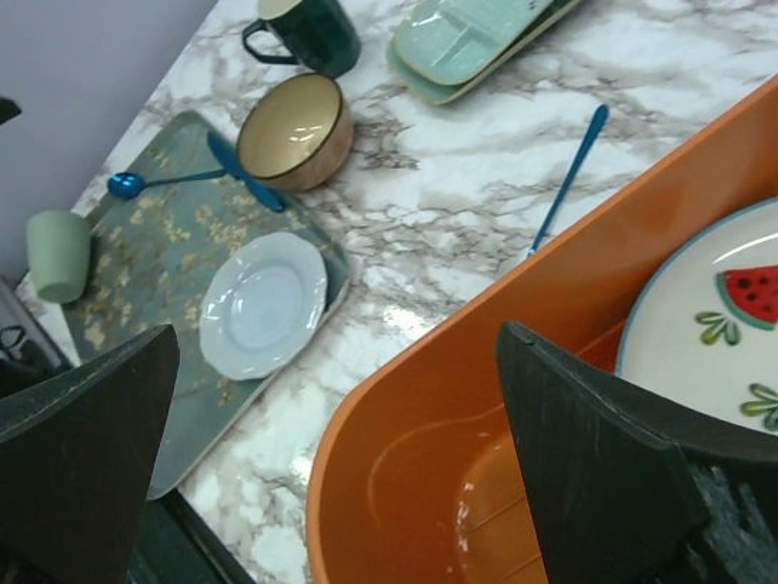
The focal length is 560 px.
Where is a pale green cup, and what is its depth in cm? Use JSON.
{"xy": [57, 234], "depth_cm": 71.6}
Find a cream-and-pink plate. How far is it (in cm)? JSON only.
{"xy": [717, 337], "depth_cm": 28.4}
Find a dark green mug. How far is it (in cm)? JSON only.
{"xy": [299, 9], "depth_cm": 57.1}
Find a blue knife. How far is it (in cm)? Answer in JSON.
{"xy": [219, 149], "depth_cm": 71.1}
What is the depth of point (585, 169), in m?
0.451
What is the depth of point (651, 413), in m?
0.084
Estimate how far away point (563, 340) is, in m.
0.313
